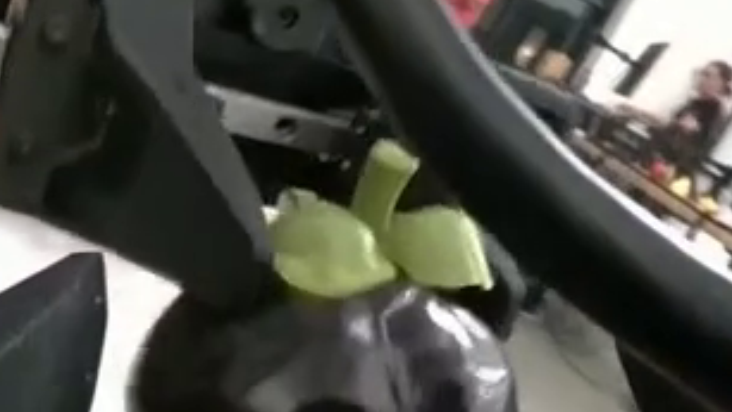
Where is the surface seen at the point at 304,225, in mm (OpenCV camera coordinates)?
(-10, 3, 126)

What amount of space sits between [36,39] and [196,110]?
0.037 m

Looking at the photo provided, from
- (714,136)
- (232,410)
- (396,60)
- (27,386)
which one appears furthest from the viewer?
(714,136)

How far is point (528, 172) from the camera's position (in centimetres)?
5.5

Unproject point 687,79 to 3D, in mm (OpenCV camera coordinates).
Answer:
(1815, -725, 4489)

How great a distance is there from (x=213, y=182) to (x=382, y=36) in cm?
7.6

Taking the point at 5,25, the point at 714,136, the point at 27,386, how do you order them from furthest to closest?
the point at 714,136, the point at 5,25, the point at 27,386

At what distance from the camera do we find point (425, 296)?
0.405 ft

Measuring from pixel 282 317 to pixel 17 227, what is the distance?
524mm

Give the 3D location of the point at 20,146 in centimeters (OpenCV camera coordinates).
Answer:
(-6.9, -1.2, 14.7)

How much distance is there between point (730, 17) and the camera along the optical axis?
4443mm

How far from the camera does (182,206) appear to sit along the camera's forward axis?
128 mm

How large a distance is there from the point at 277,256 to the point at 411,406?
0.101ft

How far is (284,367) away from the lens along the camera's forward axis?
0.355 feet

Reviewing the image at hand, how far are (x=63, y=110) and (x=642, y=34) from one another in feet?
16.270

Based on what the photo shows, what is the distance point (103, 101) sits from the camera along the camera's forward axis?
0.467ft

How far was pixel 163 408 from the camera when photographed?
0.361ft

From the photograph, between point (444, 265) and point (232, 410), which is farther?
point (444, 265)

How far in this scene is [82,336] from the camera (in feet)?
0.305

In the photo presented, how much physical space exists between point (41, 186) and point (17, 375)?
82mm

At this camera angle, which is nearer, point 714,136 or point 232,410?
point 232,410

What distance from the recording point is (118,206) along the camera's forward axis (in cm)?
13.9

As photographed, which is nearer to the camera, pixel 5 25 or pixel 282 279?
pixel 282 279
